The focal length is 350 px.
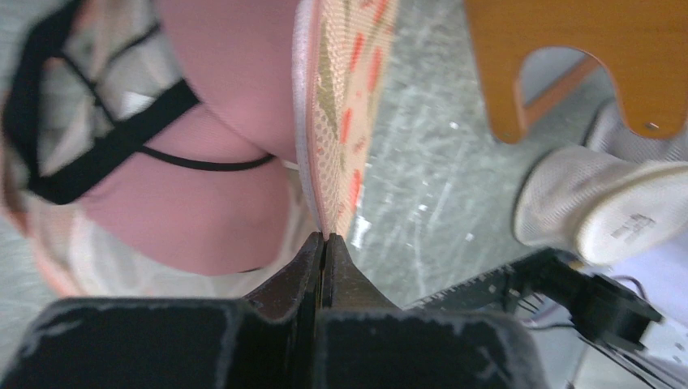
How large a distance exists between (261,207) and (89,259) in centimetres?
11.3

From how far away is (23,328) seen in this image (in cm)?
23.7

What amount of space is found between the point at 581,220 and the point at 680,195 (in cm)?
10.2

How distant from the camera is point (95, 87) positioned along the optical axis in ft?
0.687

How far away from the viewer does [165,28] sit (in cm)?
19.5

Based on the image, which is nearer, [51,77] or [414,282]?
[51,77]

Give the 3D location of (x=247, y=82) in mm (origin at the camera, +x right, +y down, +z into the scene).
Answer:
(-60, -72, 220)

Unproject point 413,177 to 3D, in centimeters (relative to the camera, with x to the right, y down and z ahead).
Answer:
(7.4, -2.1, 36.8)

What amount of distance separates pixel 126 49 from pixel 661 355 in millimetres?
673

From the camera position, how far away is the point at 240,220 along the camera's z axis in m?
0.255

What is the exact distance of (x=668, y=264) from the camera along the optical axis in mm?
639

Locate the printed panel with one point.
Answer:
[346,104]

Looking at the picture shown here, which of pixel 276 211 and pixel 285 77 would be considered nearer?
pixel 285 77

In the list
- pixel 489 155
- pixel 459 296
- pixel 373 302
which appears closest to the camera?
pixel 373 302

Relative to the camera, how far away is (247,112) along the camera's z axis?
0.226 m

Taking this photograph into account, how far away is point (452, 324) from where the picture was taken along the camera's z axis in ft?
0.108

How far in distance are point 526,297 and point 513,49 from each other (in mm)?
432

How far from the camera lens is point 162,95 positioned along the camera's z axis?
21.2 centimetres

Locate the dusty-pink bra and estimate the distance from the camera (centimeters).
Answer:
(236, 80), 21.7 centimeters
